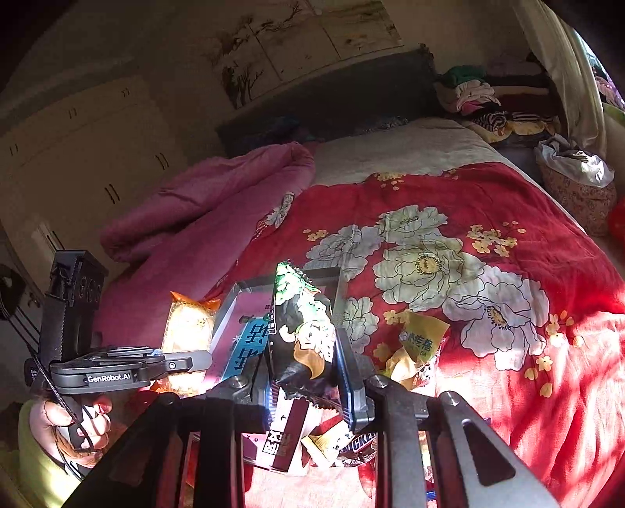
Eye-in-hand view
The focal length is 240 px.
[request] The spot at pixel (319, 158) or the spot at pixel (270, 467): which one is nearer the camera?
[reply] spot at pixel (270, 467)
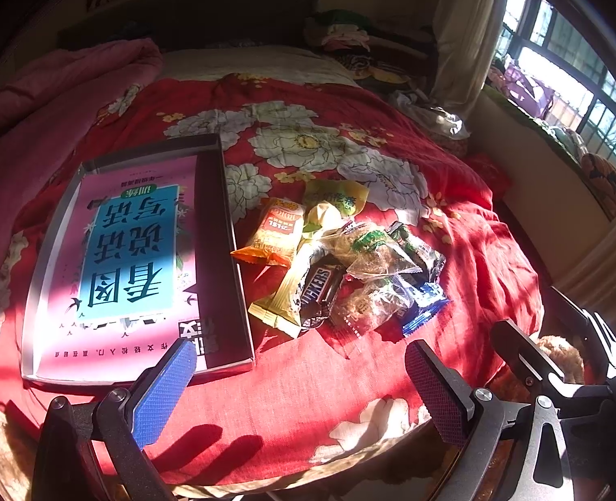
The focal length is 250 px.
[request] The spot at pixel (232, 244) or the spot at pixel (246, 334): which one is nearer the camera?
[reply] spot at pixel (246, 334)
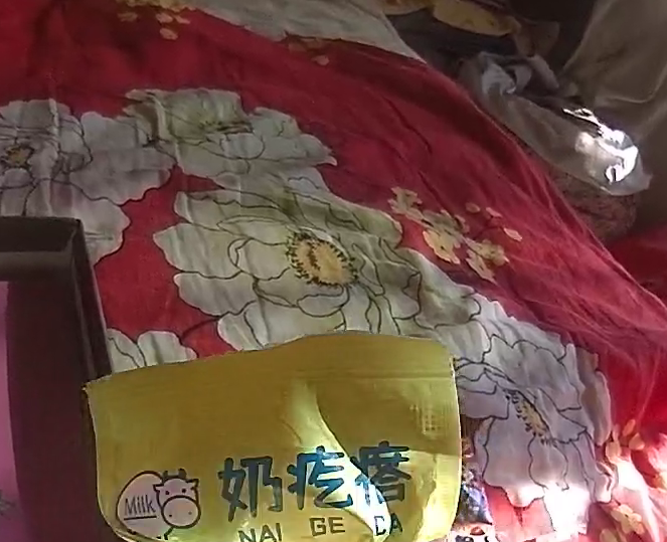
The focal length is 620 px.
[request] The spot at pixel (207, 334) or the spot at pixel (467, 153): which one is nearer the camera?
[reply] spot at pixel (207, 334)
